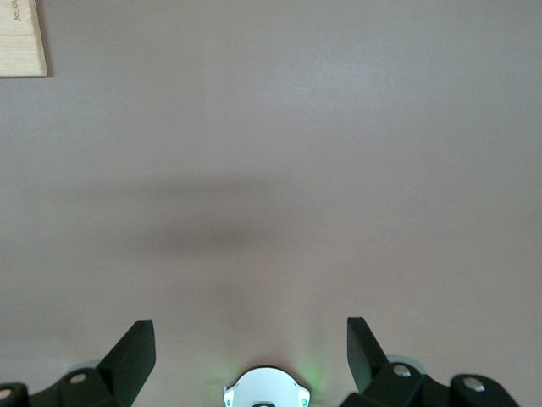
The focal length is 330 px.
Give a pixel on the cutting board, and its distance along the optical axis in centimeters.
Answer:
(21, 38), 55.8 centimeters

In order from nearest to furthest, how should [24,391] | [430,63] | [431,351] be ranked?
[24,391], [430,63], [431,351]

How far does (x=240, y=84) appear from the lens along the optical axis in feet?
1.875

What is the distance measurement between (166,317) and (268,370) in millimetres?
251

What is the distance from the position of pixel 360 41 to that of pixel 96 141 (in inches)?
19.73

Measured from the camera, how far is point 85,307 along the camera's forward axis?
68.7 cm

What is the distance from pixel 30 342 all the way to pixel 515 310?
1030 mm

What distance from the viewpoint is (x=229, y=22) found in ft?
1.800

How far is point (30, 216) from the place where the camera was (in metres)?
0.641

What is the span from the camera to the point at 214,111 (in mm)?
584

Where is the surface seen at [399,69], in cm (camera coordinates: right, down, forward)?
(21.6, -23.1, 55.8)

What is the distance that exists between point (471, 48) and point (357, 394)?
2.094 ft

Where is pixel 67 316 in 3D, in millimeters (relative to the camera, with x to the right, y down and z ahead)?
(-440, 239, 693)

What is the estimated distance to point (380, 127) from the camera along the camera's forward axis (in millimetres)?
582

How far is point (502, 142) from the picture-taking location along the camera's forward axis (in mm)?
582

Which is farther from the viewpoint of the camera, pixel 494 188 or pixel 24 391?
pixel 494 188

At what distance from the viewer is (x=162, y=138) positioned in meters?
0.598

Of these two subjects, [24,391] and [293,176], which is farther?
[293,176]
